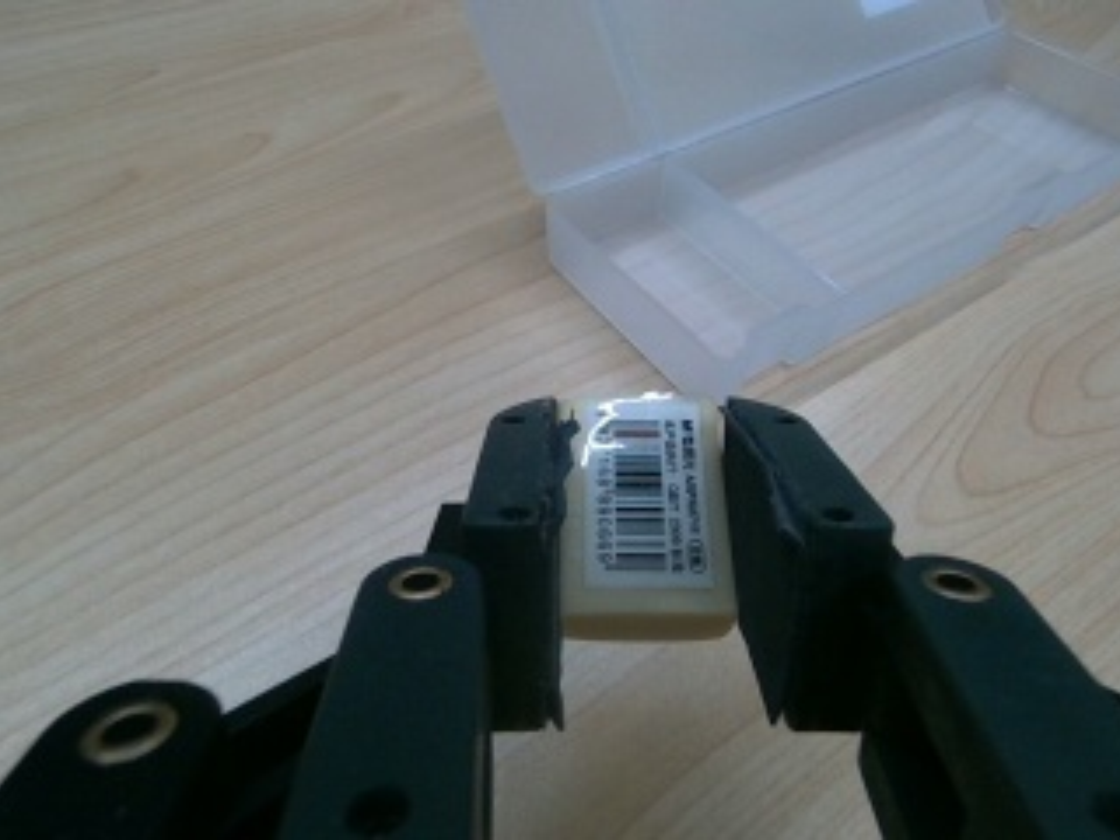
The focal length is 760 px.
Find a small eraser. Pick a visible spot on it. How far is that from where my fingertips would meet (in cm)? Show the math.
Where the fingertips would meet: at (632, 470), depth ≈ 11.4 cm
Small eraser: at (645, 547), depth ≈ 8.9 cm
Ahead = object depth - fingertip depth = 8.9 - 11.4 = -2.5 cm
Right of the fingertips ≈ 0.0 cm
Down from the fingertips ≈ 0.7 cm
Total distance = √(ahead² + right² + down²) = √((-2.5)² + 0.0² + 0.7²) = 2.6 cm
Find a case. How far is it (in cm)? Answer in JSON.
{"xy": [792, 152], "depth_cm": 25.4}
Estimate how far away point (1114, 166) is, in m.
0.242
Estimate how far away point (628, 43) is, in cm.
21.1
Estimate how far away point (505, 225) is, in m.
0.228
